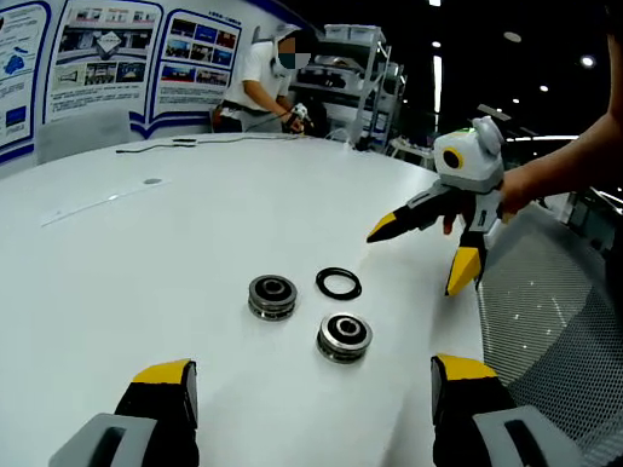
**For my depth test, please say which of the spot at pixel (x=261, y=94) and the spot at pixel (x=305, y=88) is the farther object.**
Looking at the spot at pixel (x=261, y=94) and the spot at pixel (x=305, y=88), the one further back is the spot at pixel (x=305, y=88).

**What depth does the camera see the spot at pixel (x=111, y=305) at? I need it in centimetres.**
The camera sees the spot at pixel (x=111, y=305) at a depth of 16.7 cm.

**What is the distance between the spot at pixel (x=305, y=88) and the spot at pixel (x=111, y=305), measured point to point? I need it in centimetres.**
The distance from the spot at pixel (x=305, y=88) to the spot at pixel (x=111, y=305) is 279.1 cm.

**Give me the depth of the spot at pixel (x=156, y=341). I need it in centimetres.**
The depth of the spot at pixel (x=156, y=341) is 15.4 cm.

**Is the spot at pixel (x=307, y=201) nearer to the camera than the spot at pixel (x=275, y=78), or the other way round?**
Between the spot at pixel (x=275, y=78) and the spot at pixel (x=307, y=201), the one more in the foreground is the spot at pixel (x=307, y=201).

**If I'm looking through this camera, how far away is the spot at pixel (x=334, y=241)? I need it in centimetres.**
From the look of it, the spot at pixel (x=334, y=241) is 35.5 cm from the camera.

